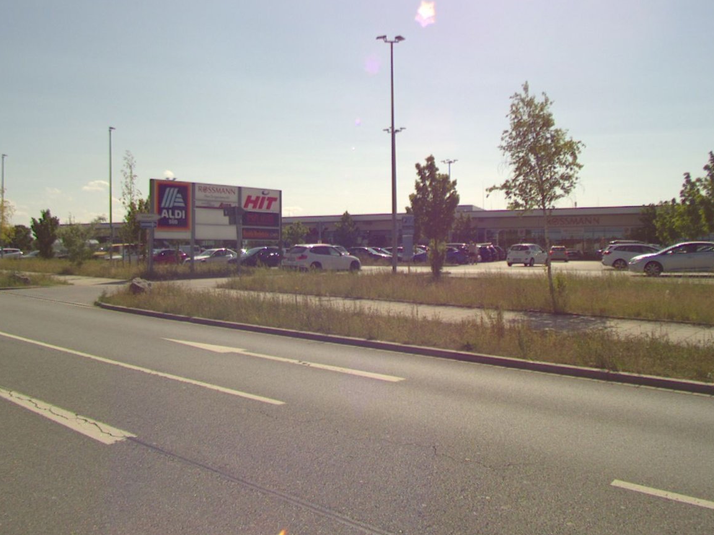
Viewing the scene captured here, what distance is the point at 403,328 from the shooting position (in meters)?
12.3

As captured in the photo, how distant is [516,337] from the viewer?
9545 mm

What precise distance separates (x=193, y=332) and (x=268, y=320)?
153 cm

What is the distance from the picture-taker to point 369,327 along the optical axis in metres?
11.7

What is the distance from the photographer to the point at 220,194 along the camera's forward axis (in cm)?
3145

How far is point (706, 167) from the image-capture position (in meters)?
32.7

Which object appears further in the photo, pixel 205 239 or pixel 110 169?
pixel 110 169

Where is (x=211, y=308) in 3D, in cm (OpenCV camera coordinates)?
(-353, 96, 1484)

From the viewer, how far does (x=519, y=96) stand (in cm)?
1604

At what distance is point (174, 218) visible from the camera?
29.5m

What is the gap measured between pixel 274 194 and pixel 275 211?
0.92 metres

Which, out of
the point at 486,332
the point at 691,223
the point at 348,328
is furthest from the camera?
the point at 691,223

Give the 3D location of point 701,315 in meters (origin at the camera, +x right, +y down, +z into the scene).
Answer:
(6.63, 0.88, 12.35)

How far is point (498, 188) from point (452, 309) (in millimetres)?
3306

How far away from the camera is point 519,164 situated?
632 inches

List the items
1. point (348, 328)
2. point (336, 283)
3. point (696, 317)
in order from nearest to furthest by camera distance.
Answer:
point (348, 328), point (696, 317), point (336, 283)

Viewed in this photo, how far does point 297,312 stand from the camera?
549 inches

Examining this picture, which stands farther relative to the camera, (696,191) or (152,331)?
(696,191)

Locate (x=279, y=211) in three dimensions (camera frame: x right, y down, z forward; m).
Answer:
(-4.35, -3.05, 34.21)

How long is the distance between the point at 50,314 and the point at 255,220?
1889 centimetres

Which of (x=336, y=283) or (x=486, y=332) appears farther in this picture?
(x=336, y=283)

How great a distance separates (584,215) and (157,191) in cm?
6066

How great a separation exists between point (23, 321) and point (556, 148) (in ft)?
42.7
